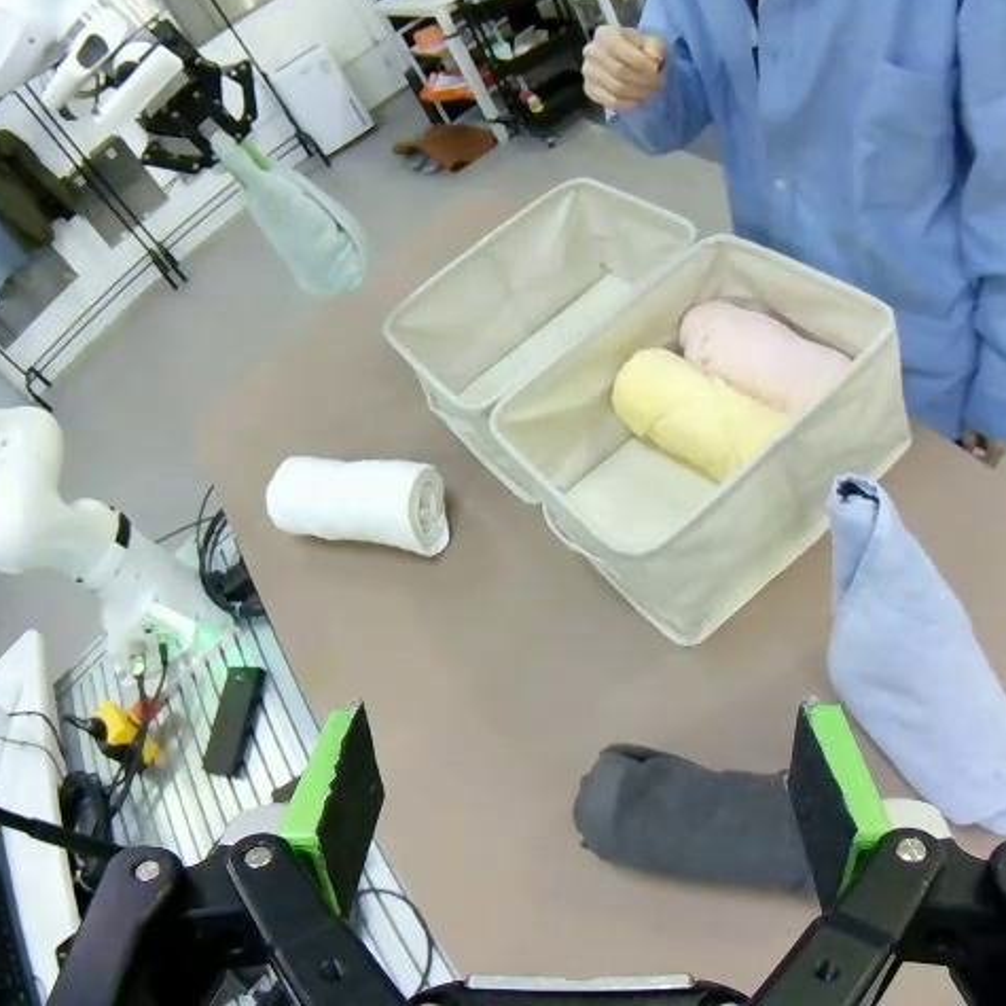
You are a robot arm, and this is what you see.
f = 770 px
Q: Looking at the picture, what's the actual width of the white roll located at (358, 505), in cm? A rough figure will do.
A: around 8 cm
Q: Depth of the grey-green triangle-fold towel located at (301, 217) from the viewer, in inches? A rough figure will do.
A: around 25 in
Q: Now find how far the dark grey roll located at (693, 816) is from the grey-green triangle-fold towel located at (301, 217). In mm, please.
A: around 586 mm
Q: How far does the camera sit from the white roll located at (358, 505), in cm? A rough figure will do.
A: around 74 cm
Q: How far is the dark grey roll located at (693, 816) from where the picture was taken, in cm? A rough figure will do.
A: around 46 cm
